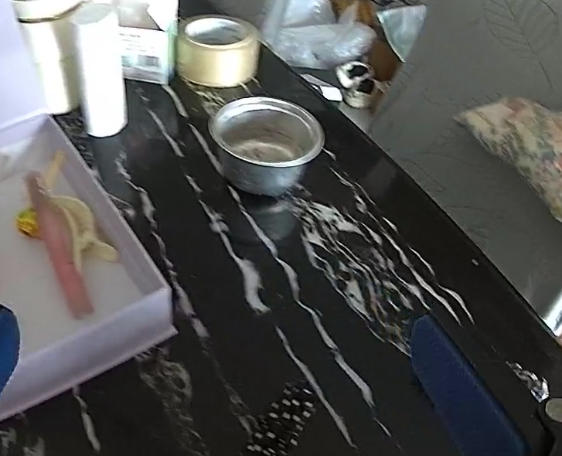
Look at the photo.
1. Which is the more faraway one, the surface at (x=353, y=48) or the surface at (x=389, y=212)?
surface at (x=353, y=48)
2. Between the surface at (x=526, y=60) and the surface at (x=389, y=212), what's the distance? In cm, please. Digits only.
28.7
3. What distance is there between the surface at (x=353, y=48) and the surface at (x=436, y=111)? In cm, please. Digits only.
135.6
4. How much more distant from the viewpoint is the surface at (x=115, y=117) than the surface at (x=227, y=369)? In cm, please. Digits only.
13.1
5. Is it the surface at (x=526, y=60) or the surface at (x=297, y=383) that's closer to the camera?
surface at (x=297, y=383)
